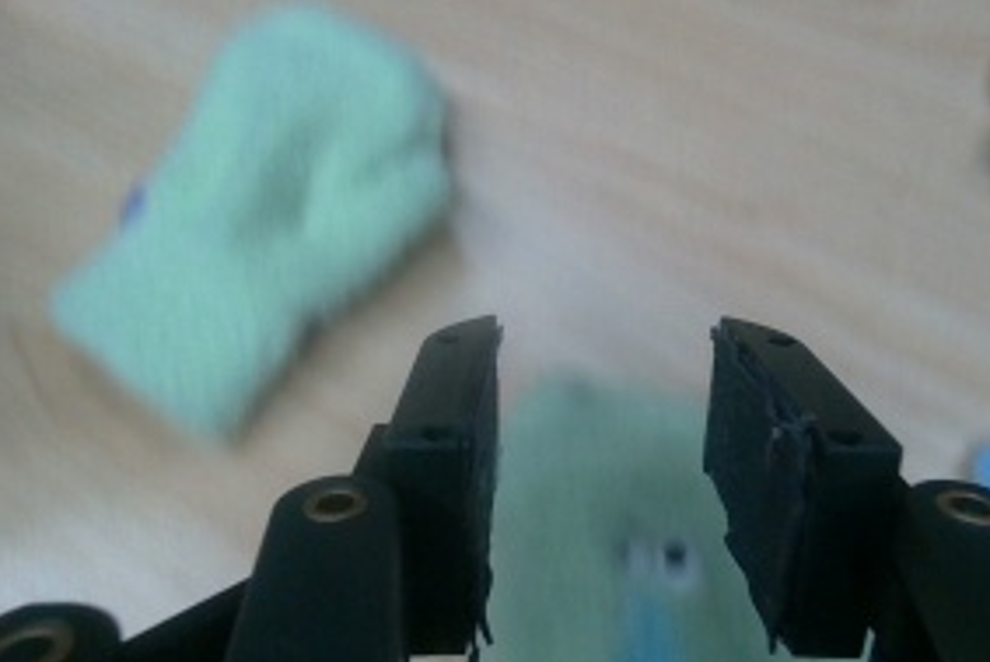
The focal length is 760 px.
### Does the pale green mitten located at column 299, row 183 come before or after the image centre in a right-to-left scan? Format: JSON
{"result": "after"}

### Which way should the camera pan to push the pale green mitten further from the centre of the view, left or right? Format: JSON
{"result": "right"}

